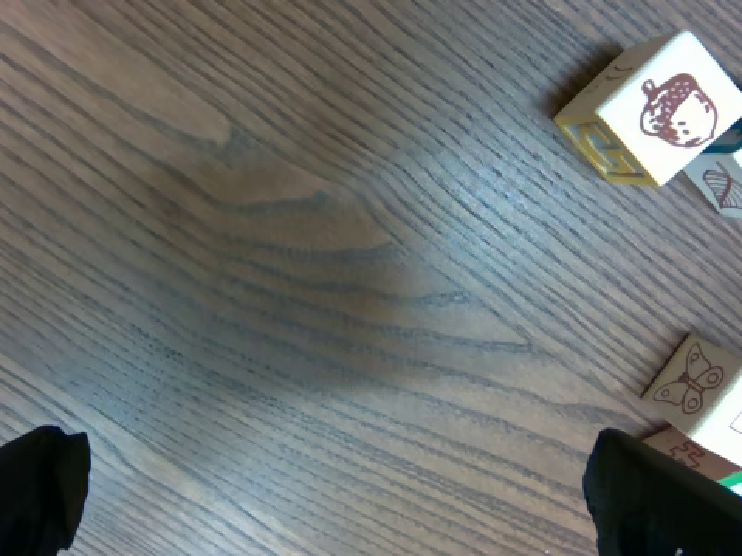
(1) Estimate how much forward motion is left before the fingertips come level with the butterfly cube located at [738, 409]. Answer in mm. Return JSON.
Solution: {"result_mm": 54}
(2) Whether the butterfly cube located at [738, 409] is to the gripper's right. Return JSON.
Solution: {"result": true}
